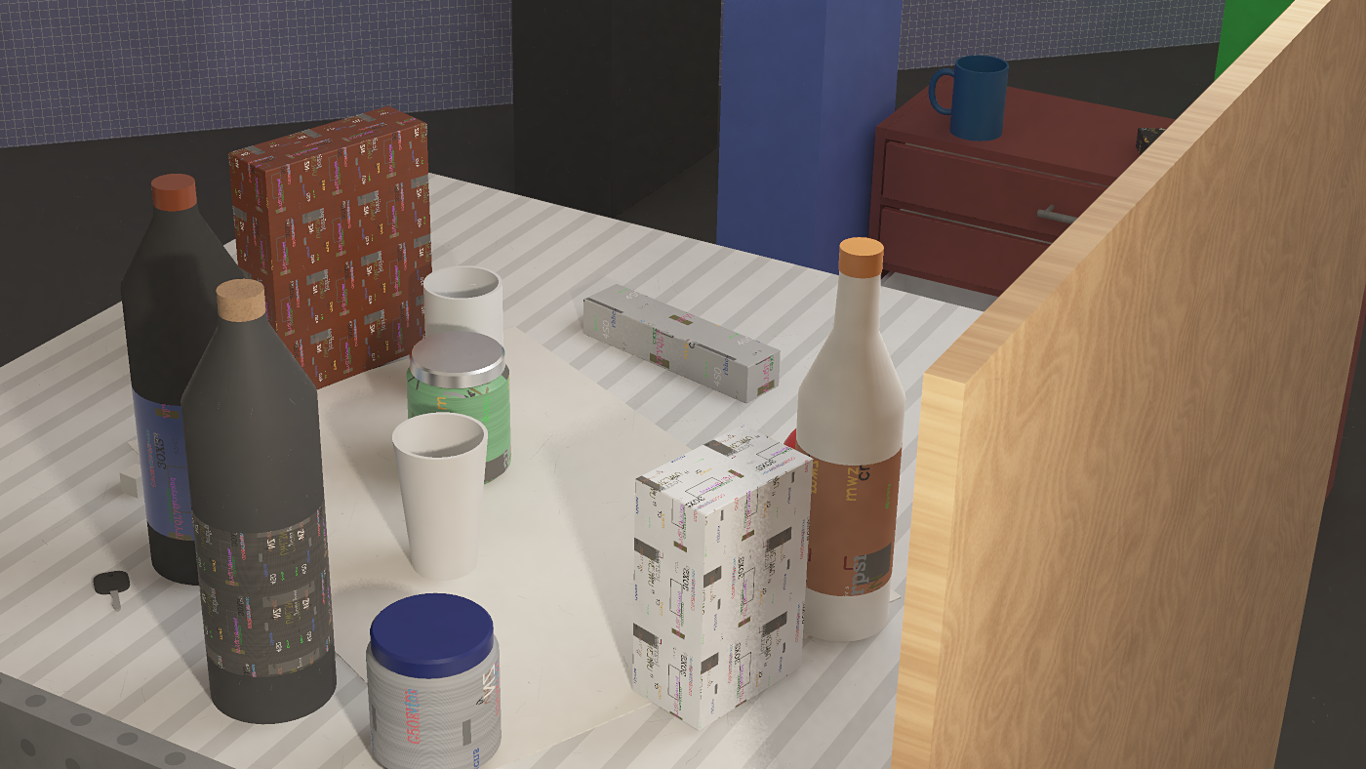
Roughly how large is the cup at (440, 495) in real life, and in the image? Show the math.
True size ~ 12.7 cm
Edge pixels: (440, 412), (440, 580)
Size in pixels = 580 - 412 = 168 px
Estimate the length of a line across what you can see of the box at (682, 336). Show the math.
True size ~ 5.6 cm
Edge pixels: (669, 370), (692, 314)
Size in pixels = sqrt((692 - 669)**2 + (370 - 314)**2) = 61 px
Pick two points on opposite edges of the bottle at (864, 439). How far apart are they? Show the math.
True size ~ 7.4 cm
Edge pixels: (796, 436), (901, 442)
Size in pixels = sqrt((901 - 796)**2 + (442 - 436)**2) = 105 px
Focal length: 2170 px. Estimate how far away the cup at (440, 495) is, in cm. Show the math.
Distance = focal length * true size / size in pixels = 2170 * 12.7 / 168 = 164.0 cm
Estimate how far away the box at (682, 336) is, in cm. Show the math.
Distance = focal length * true size / size in pixels = 2170 * 5.6 / 61 = 199.2 cm
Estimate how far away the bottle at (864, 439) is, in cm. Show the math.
Distance = focal length * true size / size in pixels = 2170 * 7.4 / 105 = 152.9 cm
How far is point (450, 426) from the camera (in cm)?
164.8
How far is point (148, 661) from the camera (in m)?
1.550
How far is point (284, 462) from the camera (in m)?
1.400
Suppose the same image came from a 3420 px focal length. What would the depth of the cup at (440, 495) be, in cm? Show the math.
Distance = focal length * true size / size in pixels = 3420 * 12.7 / 168 = 258.5 cm
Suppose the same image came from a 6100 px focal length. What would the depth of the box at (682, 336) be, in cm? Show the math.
Distance = focal length * true size / size in pixels = 6100 * 5.6 / 61 = 560.0 cm
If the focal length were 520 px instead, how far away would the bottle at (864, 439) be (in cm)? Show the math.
Distance = focal length * true size / size in pixels = 520 * 7.4 / 105 = 36.6 cm
